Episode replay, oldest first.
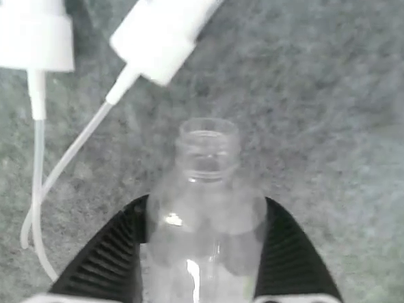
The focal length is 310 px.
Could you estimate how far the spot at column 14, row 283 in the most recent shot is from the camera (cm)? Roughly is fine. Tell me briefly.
It's about 16 cm away.
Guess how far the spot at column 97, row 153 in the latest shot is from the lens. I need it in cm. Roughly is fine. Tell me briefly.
It's roughly 13 cm from the lens.
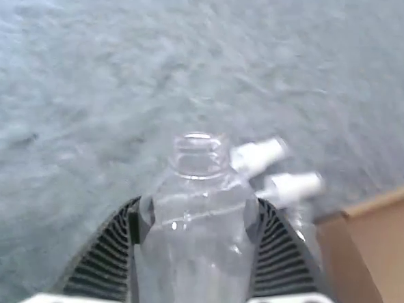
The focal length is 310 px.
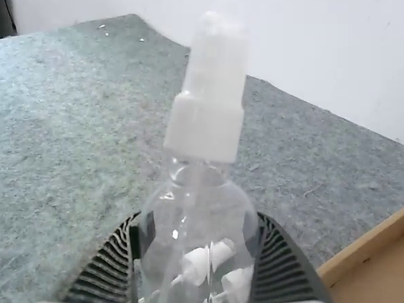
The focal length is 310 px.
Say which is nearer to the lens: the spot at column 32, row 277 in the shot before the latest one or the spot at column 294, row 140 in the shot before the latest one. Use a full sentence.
The spot at column 32, row 277 in the shot before the latest one is closest.
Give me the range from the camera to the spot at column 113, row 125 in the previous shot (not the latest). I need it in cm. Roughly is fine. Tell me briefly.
Somewhere near 25 cm.
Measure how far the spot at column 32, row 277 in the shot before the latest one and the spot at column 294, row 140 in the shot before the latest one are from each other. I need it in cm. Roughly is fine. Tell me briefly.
The distance is about 22 cm.
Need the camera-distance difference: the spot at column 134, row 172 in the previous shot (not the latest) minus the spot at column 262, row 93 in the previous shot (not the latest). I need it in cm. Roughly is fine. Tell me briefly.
Just about -4 cm.
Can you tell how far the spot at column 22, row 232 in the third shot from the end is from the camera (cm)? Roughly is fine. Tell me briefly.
It's 15 cm away.
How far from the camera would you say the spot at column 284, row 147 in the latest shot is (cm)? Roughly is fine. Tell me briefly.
It's about 35 cm away.
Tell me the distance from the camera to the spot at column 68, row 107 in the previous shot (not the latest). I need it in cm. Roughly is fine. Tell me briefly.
25 cm, roughly.
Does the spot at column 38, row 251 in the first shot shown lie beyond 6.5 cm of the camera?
yes
